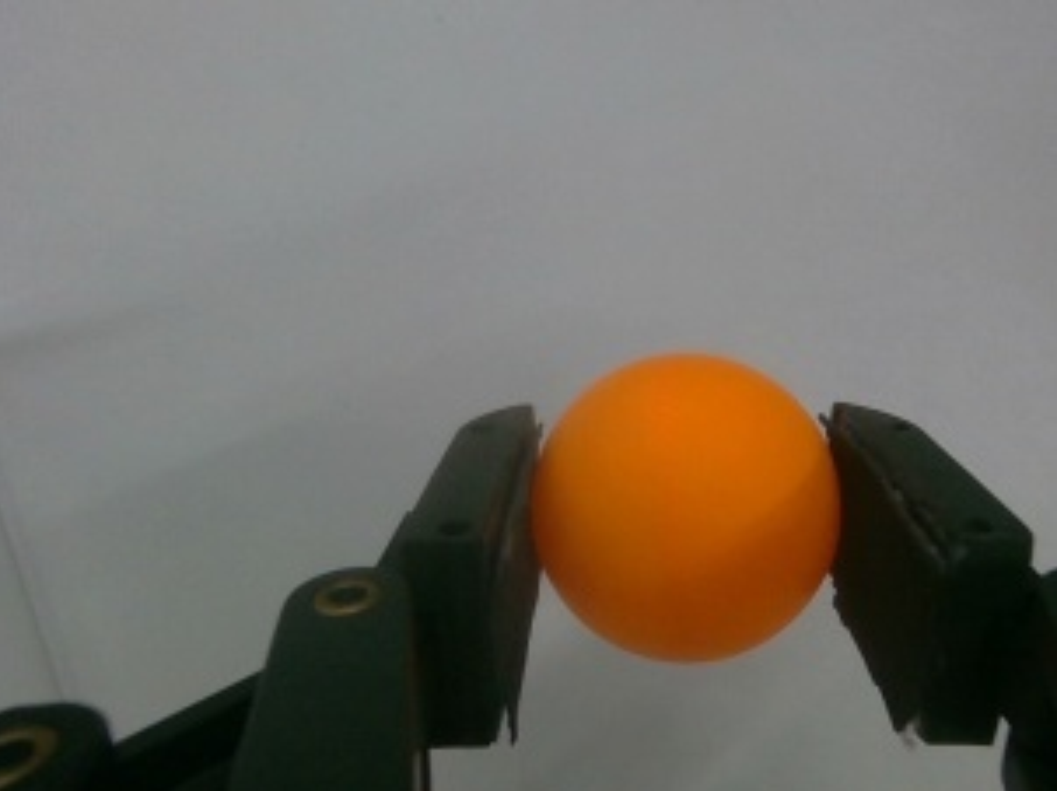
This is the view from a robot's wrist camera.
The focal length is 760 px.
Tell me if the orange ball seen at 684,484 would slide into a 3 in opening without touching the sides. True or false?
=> True.
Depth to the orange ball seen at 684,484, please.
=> 75 mm.
